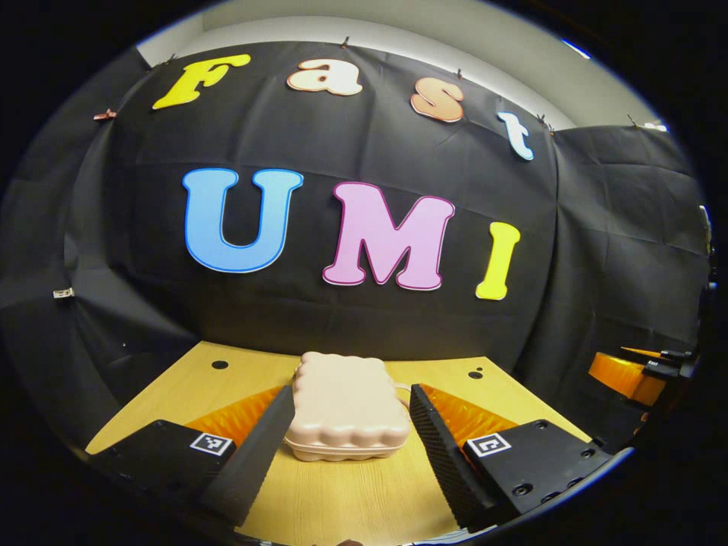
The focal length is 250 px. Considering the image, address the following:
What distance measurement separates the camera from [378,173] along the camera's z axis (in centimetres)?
66.1

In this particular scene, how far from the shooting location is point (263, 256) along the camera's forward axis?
1.982 ft

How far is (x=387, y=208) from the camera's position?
68.1cm

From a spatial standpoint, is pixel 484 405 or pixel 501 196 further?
pixel 501 196

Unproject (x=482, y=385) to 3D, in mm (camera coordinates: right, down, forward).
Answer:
(426, 449, 703)

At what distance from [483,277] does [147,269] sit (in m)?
1.136

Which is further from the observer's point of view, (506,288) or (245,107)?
(506,288)

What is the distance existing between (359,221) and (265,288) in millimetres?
341

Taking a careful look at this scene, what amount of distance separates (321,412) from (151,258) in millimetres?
686

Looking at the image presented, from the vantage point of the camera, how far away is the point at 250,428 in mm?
91

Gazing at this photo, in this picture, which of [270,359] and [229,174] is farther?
[270,359]

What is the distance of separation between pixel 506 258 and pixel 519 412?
63.3 cm

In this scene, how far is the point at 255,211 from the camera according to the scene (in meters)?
0.582

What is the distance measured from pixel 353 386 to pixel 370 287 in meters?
0.333

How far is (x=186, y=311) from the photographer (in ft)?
2.045

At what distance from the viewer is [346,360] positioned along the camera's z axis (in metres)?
0.607

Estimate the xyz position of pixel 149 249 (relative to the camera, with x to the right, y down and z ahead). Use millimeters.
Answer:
(-646, -84, 521)

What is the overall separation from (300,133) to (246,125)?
170mm

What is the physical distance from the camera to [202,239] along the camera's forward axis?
1.819 ft

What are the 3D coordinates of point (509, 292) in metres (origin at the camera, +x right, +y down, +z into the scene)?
(0.583, 0.085, 0.848)

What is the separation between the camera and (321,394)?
17.61 inches
